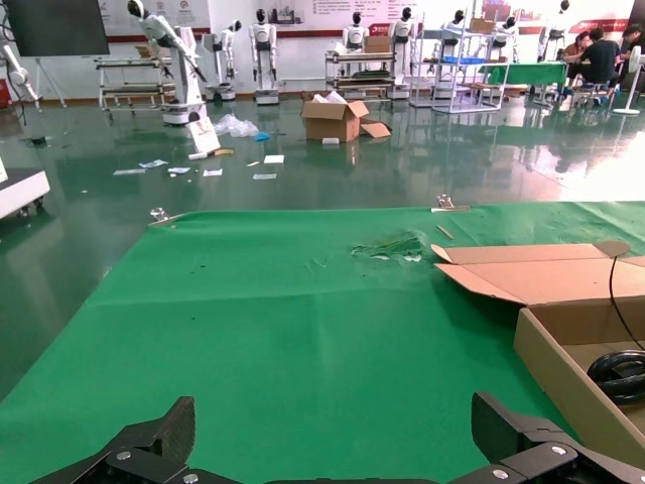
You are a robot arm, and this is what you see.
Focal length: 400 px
Along the viewing direction, how far away is the spot at [624, 16]?
4.97 meters
Quick one: depth of the spot at [494, 168]?
3.21 meters
How distant is the spot at [294, 192] from the spot at [494, 168]?
1.65 meters
Are the camera and the spot at [294, 192] separated by more than 4 meters? (Y/N)
N
Which is nearer to us in this shot, the spot at [214, 165] or the spot at [582, 243]?
the spot at [582, 243]
Which of the spot at [427, 121] and the spot at [620, 165] is the camera farther from?
the spot at [427, 121]
how far is it the spot at [214, 165] to the spot at [624, 16]
5.47 meters
How far do you reckon the spot at [582, 243] is from the spot at [427, 121]?
4.22 meters
